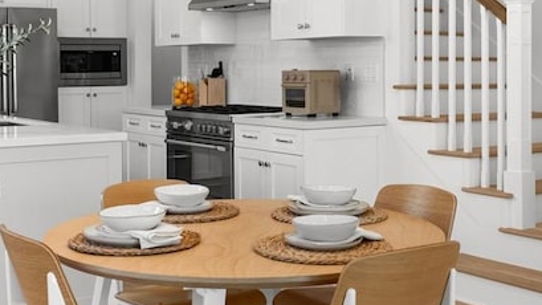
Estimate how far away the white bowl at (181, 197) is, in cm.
281.1
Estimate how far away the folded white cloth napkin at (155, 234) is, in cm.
230.5
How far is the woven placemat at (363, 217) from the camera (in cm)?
274.8
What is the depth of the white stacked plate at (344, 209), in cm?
273.6
